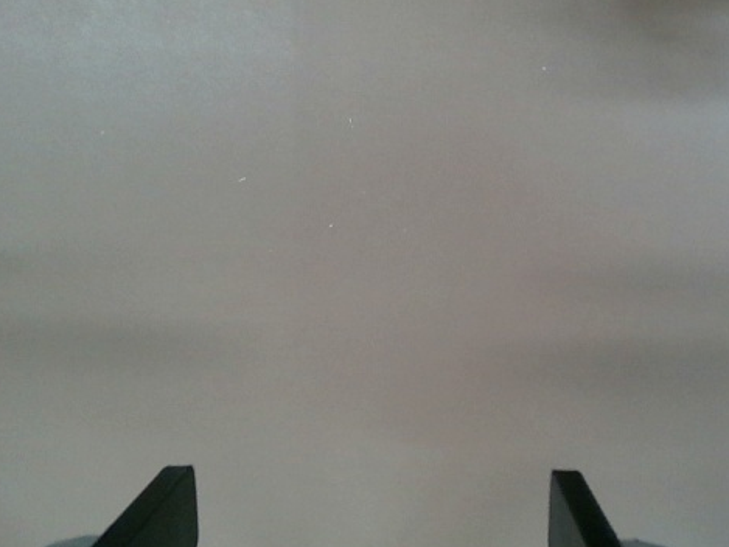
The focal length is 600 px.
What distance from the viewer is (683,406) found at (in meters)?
0.555

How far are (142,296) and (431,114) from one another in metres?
0.319

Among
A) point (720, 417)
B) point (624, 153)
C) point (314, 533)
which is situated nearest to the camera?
point (624, 153)

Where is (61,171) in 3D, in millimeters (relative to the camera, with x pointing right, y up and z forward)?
(-272, 92, 566)

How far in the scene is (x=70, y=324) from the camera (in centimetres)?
60.4

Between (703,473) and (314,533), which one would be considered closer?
(703,473)

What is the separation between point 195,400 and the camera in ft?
2.006

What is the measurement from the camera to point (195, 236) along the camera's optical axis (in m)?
0.568

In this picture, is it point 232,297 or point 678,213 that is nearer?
point 678,213

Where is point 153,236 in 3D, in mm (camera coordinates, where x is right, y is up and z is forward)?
(-193, 34, 572)

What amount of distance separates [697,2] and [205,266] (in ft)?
1.592

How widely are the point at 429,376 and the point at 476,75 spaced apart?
280 mm

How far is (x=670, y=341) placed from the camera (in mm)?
541

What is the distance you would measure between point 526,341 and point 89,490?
1.560ft

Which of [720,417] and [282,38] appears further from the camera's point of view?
[720,417]

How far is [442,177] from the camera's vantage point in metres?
0.528

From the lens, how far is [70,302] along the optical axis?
0.598 meters

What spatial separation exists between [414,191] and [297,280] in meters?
0.136

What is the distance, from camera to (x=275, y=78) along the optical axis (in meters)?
0.523

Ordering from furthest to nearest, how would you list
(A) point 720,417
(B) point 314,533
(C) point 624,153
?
(B) point 314,533
(A) point 720,417
(C) point 624,153

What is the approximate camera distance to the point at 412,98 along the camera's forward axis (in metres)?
0.514

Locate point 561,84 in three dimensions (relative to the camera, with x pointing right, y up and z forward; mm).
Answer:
(168, 161, 497)

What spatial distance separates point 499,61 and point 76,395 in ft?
1.691
